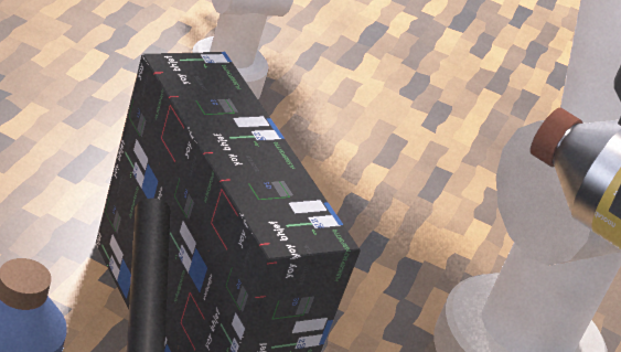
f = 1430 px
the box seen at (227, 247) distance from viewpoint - 34.0 inches
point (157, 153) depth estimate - 37.2 inches
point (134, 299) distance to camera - 32.5 inches
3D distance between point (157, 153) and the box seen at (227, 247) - 4.4 inches
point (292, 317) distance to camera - 34.0 inches
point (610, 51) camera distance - 36.0 inches
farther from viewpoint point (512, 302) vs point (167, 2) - point (167, 2)
